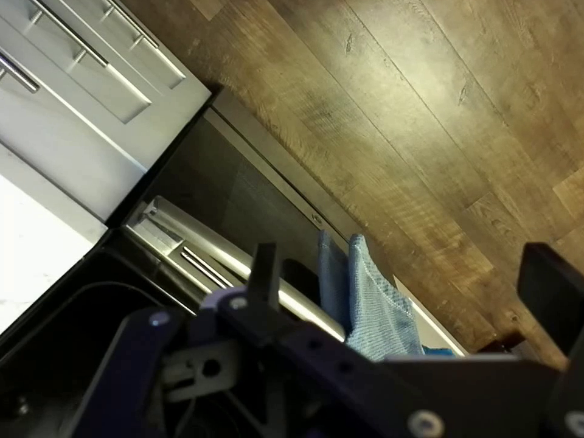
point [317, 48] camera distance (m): 1.26
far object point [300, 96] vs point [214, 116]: point [300, 96]
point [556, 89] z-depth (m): 1.29
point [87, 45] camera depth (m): 0.85
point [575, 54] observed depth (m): 1.25
